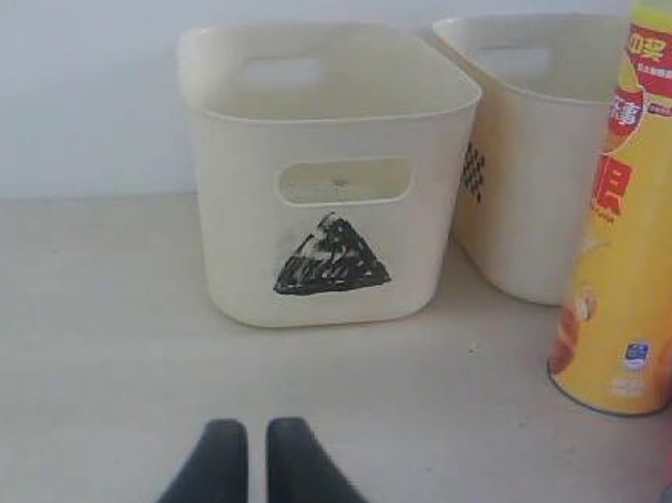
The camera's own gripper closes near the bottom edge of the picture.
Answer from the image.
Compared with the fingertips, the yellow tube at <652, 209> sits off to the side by 7.1 inches to the right.
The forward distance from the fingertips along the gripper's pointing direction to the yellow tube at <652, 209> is 9.5 inches.
